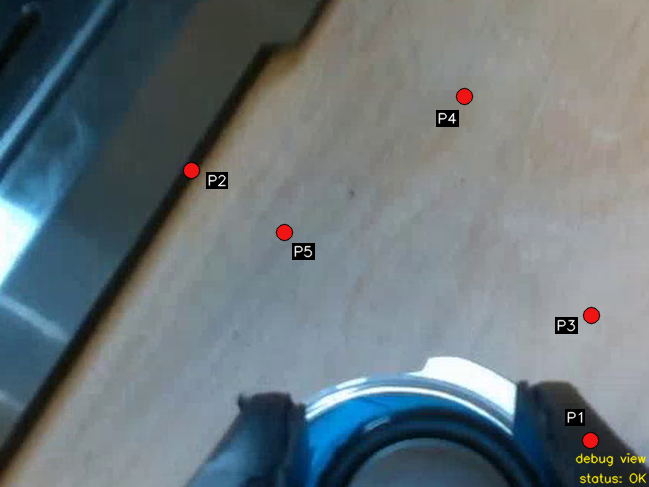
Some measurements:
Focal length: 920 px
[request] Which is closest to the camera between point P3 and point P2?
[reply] Should be point P3.
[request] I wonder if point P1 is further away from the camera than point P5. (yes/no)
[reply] no
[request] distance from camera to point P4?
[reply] The depth is 250 millimeters.
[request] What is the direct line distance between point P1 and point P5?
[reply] roughly 153 millimeters
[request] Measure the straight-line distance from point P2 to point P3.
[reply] About 113 millimeters.
